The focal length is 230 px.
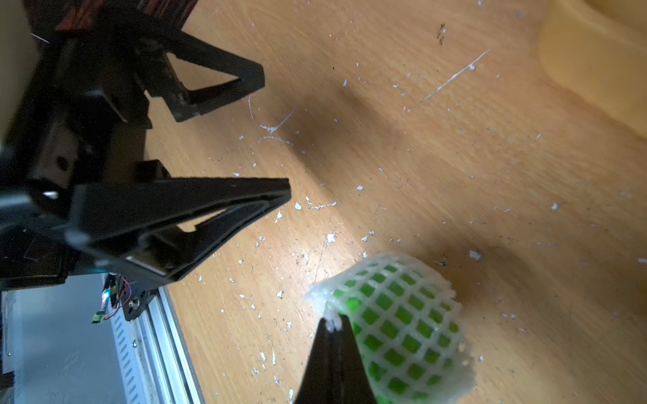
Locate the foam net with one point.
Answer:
(385,260)

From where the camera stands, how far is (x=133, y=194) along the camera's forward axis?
3.18 inches

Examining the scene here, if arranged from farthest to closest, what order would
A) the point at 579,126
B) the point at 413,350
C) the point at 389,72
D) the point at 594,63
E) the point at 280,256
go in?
the point at 280,256
the point at 389,72
the point at 579,126
the point at 594,63
the point at 413,350

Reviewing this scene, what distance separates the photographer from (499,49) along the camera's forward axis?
17.7 centimetres

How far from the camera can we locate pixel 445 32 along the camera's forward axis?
197mm

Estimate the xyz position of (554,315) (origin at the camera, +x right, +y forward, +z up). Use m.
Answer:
(0.143, 0.142, -0.068)

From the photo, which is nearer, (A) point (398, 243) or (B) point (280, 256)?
(A) point (398, 243)

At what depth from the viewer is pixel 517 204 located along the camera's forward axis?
0.159 meters

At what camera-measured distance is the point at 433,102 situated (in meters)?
0.194

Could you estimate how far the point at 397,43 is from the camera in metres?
0.216

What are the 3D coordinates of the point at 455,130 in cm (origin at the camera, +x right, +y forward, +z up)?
(10.3, 18.3, 5.2)

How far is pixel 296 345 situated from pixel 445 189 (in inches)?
7.49

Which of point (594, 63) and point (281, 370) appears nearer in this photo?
point (594, 63)

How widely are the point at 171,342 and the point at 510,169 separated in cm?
41.0

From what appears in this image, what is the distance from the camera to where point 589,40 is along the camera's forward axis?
11.2 cm

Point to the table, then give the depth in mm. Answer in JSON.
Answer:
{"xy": [420, 157], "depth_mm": 192}

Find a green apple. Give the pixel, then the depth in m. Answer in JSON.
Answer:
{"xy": [396, 289], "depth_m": 0.111}

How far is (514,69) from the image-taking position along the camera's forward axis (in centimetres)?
17.1

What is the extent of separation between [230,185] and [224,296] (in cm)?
21.7

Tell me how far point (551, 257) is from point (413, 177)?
10.0 centimetres
